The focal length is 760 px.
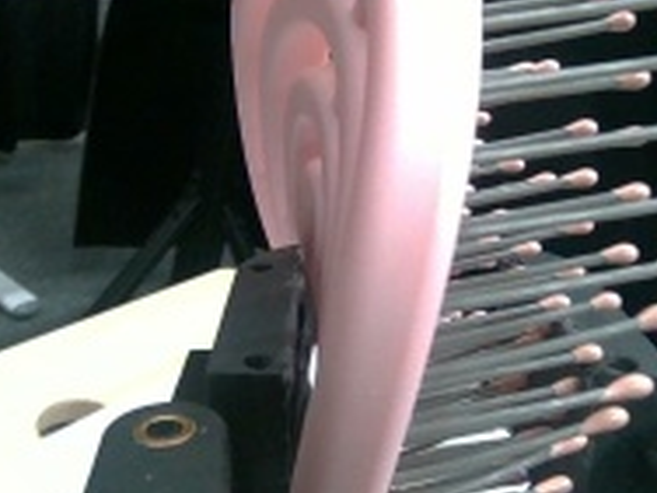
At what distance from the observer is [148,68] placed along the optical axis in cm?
155.9

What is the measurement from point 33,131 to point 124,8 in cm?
98.9

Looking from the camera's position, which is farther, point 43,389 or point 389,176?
point 43,389

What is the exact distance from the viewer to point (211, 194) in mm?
1606

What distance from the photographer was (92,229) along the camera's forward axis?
5.642 feet

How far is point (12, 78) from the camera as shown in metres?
2.163

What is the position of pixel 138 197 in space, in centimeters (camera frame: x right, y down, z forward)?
(-41.8, -10.7, 167.6)

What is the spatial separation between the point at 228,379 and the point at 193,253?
161.3 cm

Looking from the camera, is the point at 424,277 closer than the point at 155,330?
Yes

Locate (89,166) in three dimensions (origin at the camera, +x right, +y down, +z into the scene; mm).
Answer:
(-519, -174, 1657)

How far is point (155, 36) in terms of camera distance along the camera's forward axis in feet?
5.025

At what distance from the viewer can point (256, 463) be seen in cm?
7.7

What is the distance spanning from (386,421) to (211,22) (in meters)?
1.533

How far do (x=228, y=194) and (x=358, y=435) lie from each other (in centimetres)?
157.9

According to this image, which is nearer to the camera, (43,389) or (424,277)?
(424,277)

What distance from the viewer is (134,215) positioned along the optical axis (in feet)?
5.559

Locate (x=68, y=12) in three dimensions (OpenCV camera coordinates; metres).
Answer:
(-0.767, -0.690, 2.256)

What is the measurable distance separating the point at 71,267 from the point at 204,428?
6.111ft

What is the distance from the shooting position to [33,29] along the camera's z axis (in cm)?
217.2

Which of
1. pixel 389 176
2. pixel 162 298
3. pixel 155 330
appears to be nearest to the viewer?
pixel 389 176

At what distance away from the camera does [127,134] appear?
162.0 cm

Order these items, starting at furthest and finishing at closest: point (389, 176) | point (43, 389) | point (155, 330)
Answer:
point (155, 330), point (43, 389), point (389, 176)

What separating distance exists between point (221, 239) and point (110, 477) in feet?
5.300
